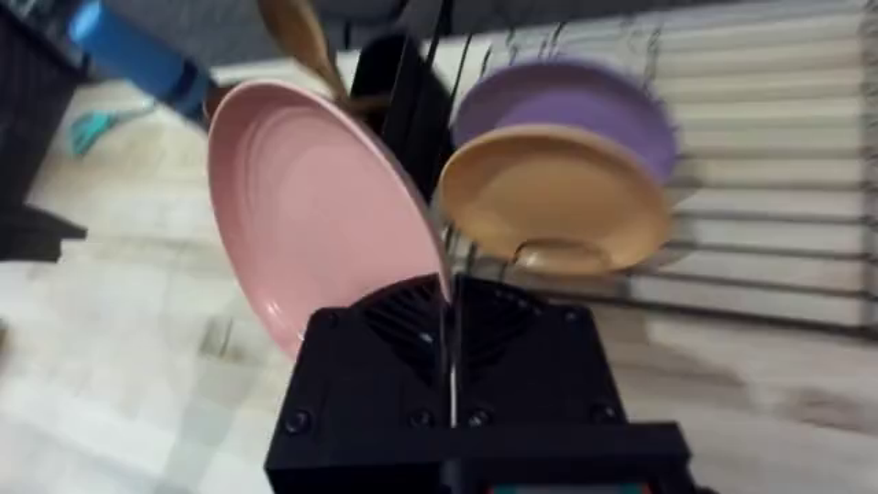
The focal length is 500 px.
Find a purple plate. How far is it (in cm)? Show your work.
Location: (568, 93)
Edges: (468, 94), (672, 130)
Apparent span = √((672 - 468)² + (130 - 94)²) = 207 px
Physical span ≈ 14.6 cm
Depth = focal length × physical span / apparent span = 500 × 14.6 / 207 = 35.3 cm
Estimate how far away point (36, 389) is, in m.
0.699
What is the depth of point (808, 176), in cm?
39.6
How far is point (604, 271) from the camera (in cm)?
42.2
